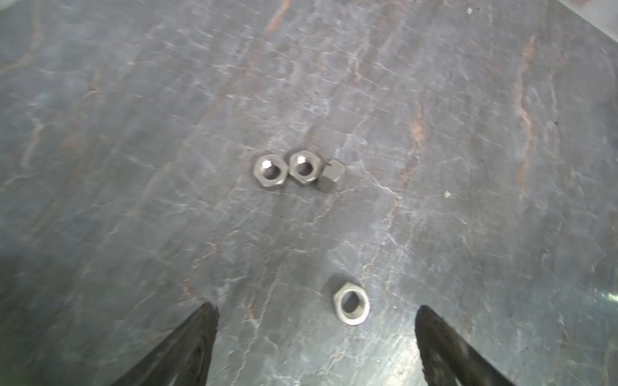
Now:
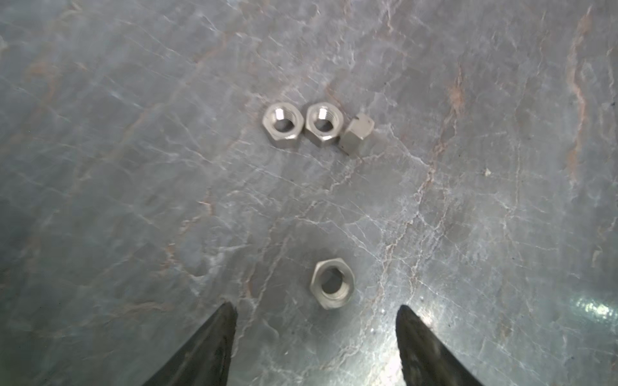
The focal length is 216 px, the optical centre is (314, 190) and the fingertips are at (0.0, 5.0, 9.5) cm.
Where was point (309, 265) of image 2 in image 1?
[300, 287]
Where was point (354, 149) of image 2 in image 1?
[331, 188]
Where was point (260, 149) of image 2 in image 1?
[253, 193]
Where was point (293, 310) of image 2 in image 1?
[288, 326]
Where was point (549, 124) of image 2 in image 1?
[500, 146]
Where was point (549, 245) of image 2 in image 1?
[503, 253]
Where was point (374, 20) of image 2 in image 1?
[343, 70]
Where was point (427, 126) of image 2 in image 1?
[393, 159]
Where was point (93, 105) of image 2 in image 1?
[115, 170]
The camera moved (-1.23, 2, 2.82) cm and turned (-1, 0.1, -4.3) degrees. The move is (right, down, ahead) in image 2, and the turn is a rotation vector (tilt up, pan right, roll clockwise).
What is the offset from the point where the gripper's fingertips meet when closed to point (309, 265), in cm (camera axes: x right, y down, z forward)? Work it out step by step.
Match in image 1: (300, 287)
Lens distortion: small
Without the rotation = (300, 287) rotated by (1, -0.1, 4.3) degrees = (293, 281)
Shift in x = 293 - 309 = -16 px
Pixels from centre = 293 - 314 = -21 px
Depth = (focal length * move right - pixels from centre * move ahead) / shift = (216 * (-1.23) - (-21) * 2.82) / (-16) = (-265.68 - (-59.22)) / (-16) = -206.46 / (-16) = 12.9 cm
Right of the camera: about -0.3 cm
Down from the camera: about 4.2 cm
Offset = (right, down, depth) - fingertips = (-0.3, 4.2, 12.9) - (0.0, 5.0, 9.5) = (-0.3, -0.8, 3.4) cm
Between the fingers? no
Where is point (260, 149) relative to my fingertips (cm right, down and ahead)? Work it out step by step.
Match in image 1: (253, 193)
Lens distortion: small, but non-square pixels can throw off triangulation
Estimated depth: about 13.6 cm
Right of the camera: about -3.4 cm
Down from the camera: about -2.4 cm
Offset = (right, down, depth) - fingertips = (-3.4, -2.4, 13.6) - (0.0, 5.0, 9.5) = (-3.4, -7.4, 4.1) cm
Between the fingers? no
